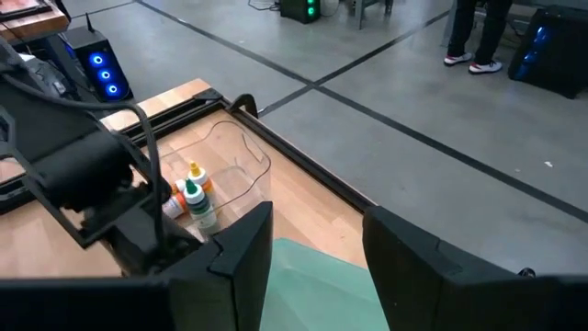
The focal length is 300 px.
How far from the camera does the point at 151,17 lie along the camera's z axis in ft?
12.81

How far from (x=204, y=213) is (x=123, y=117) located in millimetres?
468

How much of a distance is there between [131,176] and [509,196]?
186.7 centimetres

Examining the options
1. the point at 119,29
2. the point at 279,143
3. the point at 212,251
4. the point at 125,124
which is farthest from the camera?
the point at 119,29

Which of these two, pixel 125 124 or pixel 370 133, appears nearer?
pixel 125 124

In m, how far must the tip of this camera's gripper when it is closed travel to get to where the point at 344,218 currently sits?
0.42

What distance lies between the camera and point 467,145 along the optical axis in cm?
188.5

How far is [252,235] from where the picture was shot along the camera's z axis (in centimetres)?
7.7

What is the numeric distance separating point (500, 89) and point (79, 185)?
9.158 feet

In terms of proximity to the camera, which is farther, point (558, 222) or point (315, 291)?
point (558, 222)

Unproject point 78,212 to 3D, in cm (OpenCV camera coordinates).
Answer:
(-18.2, 4.2, 25.1)

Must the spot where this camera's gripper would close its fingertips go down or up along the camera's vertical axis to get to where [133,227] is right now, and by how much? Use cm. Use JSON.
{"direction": "down", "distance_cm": 3.3}

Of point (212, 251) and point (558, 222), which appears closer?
point (212, 251)

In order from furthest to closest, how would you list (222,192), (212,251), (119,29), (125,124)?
(119,29) > (125,124) > (222,192) > (212,251)

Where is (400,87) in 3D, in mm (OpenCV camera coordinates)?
(870, -609, 2409)

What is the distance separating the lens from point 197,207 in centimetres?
45.3

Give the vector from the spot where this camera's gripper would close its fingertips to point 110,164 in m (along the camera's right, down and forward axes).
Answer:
(-0.163, -0.018, 0.140)

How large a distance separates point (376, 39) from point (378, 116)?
1.32m

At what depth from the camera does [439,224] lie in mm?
1491

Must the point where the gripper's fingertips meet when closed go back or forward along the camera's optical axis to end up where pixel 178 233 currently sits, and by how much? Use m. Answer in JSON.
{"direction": "forward", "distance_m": 0.137}

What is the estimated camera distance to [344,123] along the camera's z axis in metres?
2.12

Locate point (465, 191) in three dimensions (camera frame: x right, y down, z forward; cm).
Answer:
(95.0, 15.7, 163.2)

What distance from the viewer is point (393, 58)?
2.76 metres

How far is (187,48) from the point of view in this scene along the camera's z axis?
10.387 feet

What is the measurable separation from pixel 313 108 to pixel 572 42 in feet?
5.92

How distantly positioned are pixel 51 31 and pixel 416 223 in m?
2.06

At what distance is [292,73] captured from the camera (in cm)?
266.3
